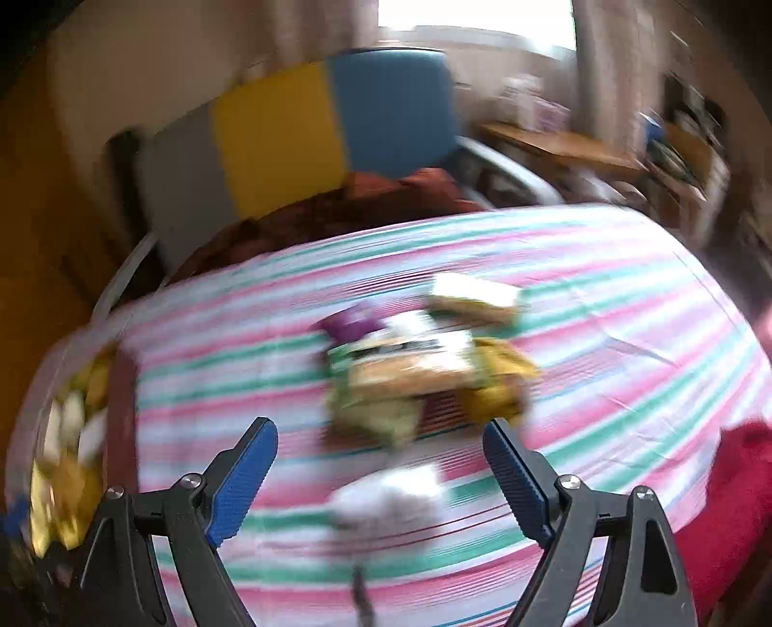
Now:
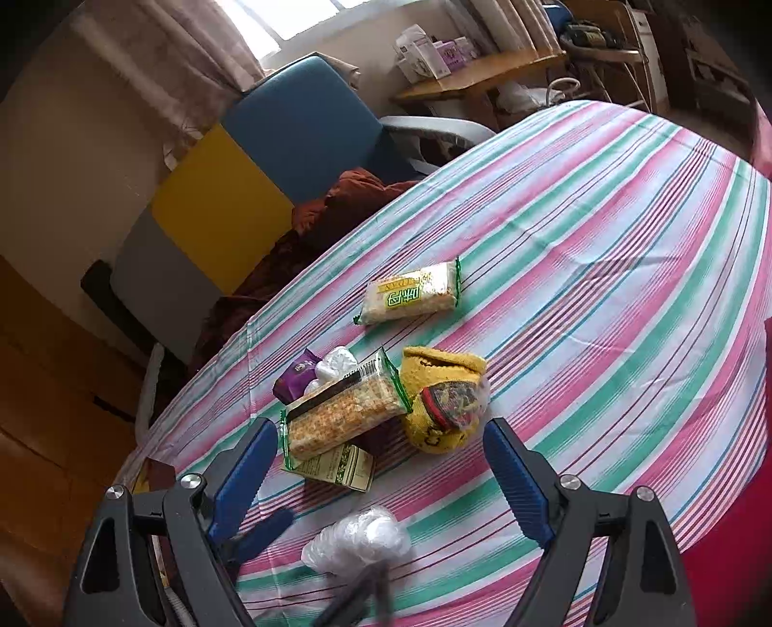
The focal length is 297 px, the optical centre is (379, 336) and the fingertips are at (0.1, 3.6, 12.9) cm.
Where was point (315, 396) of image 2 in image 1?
[390, 345]
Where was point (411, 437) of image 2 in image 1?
[475, 410]
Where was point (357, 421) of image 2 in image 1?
[433, 380]
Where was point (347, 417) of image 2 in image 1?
[424, 374]
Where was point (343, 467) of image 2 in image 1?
[398, 419]
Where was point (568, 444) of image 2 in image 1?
[575, 456]
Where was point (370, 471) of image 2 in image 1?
[413, 432]
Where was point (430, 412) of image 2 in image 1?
[507, 392]
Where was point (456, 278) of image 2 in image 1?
[516, 303]
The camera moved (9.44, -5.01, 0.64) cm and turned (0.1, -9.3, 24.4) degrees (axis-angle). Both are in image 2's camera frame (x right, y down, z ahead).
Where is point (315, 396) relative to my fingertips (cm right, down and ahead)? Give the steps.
In image 1: (390, 345)
Lens distortion: small
Without the rotation = (390, 345) rotated by (-0.1, 9.3, -24.4) degrees = (440, 330)
Shift in x = 440 - 315 = 125 px
Pixels from centre = 440 - 379 = 61 px
Depth = (focal length * move right - pixels from centre * move ahead) / shift = (297 * 9.44 - 61 * 0.64) / 125 = (2803.68 - 39.04) / 125 = 2764.64 / 125 = 22.1 cm
Right of the camera ~ -4.9 cm
Down from the camera ~ 4.6 cm
Offset = (right, down, depth) - fingertips = (-4.9, 4.6, 22.1) - (0.1, 3.6, 12.9) = (-5.0, 1.0, 9.2) cm
Between the fingers? no
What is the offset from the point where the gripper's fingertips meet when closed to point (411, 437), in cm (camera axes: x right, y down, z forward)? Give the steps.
In image 1: (475, 410)
Lens distortion: small
Without the rotation = (475, 410) rotated by (-0.1, 9.3, -24.4) degrees = (555, 356)
Shift in x = 555 - 411 = 144 px
Pixels from centre = 555 - 379 = 176 px
Depth = (focal length * move right - pixels from centre * move ahead) / shift = (297 * 9.44 - 176 * 0.64) / 144 = (2803.68 - 112.64) / 144 = 2691.04 / 144 = 18.7 cm
Right of the camera ~ 2.1 cm
Down from the camera ~ 6.7 cm
Offset = (right, down, depth) - fingertips = (2.1, 6.7, 18.7) - (0.1, 3.6, 12.9) = (2.0, 3.1, 5.8) cm
Between the fingers? no
